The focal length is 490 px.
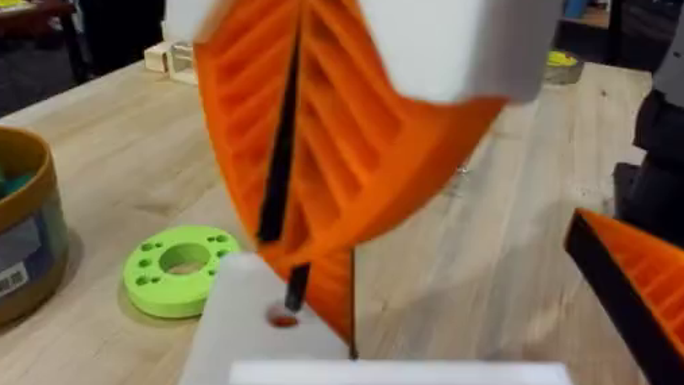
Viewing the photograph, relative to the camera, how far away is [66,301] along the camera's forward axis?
365mm

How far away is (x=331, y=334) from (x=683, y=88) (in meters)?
0.363

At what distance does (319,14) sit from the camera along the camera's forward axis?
11.4cm

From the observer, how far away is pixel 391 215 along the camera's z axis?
0.366 feet

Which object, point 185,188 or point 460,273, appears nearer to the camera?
point 460,273

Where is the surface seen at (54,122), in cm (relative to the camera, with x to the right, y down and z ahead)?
(-34.9, -8.5, 59.8)

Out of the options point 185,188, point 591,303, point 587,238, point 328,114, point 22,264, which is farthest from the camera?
point 185,188

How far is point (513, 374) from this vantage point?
0.091 metres

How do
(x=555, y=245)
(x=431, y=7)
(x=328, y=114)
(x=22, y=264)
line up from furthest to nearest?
(x=555, y=245) → (x=22, y=264) → (x=328, y=114) → (x=431, y=7)

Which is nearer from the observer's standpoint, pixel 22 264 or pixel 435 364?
pixel 435 364

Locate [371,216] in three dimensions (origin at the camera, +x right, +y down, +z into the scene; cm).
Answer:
(0.7, 0.5, 11.1)

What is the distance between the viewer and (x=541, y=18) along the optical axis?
9.3cm

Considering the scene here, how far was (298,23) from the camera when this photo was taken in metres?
0.120

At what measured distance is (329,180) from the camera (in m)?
0.117

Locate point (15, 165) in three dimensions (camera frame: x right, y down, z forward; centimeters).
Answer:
(-25.5, -2.1, 38.5)

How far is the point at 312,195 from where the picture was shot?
123 mm

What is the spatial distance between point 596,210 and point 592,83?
0.389m

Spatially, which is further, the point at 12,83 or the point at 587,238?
the point at 12,83

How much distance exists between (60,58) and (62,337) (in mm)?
3329

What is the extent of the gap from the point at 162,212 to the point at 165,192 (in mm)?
34

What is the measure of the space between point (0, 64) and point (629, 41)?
3.341 metres

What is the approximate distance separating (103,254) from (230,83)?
1.065ft

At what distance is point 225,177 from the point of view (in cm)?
14.7
